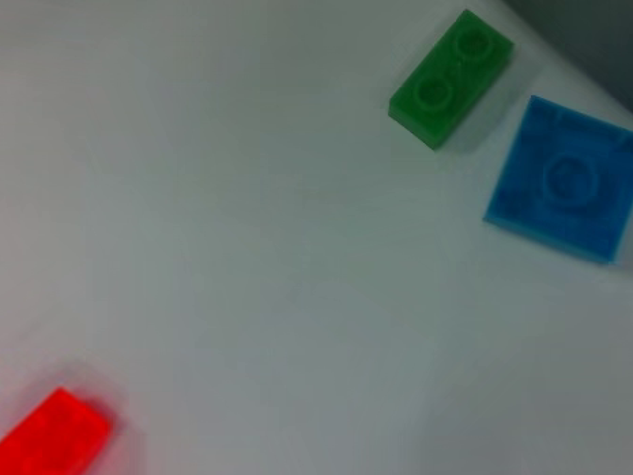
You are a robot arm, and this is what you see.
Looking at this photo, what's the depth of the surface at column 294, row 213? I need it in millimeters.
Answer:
211
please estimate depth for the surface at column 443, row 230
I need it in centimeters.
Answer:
20.8
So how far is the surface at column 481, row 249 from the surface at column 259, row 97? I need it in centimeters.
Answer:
7.0
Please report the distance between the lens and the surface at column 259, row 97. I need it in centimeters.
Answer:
21.7
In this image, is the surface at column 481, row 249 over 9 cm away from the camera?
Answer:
Yes
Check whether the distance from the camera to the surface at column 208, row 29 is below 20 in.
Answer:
Yes
